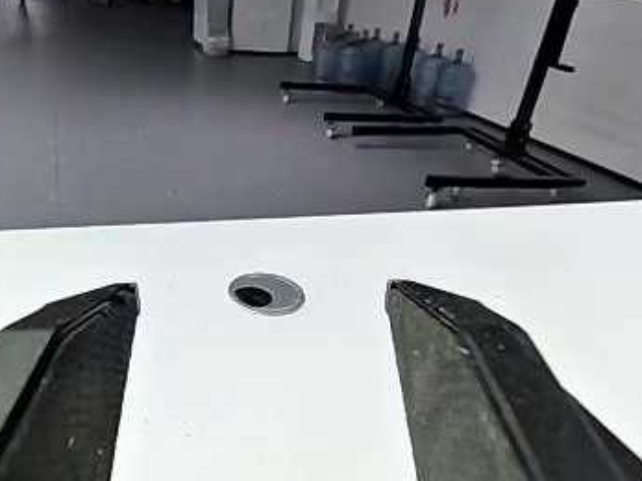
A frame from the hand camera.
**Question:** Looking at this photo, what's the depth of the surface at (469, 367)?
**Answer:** 2.8 in

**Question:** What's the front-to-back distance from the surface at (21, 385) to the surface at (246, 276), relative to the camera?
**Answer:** 13.3 in

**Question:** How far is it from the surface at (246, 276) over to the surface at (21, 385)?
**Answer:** 13.3 in

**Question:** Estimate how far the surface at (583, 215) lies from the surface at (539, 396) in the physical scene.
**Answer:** 23.6 in

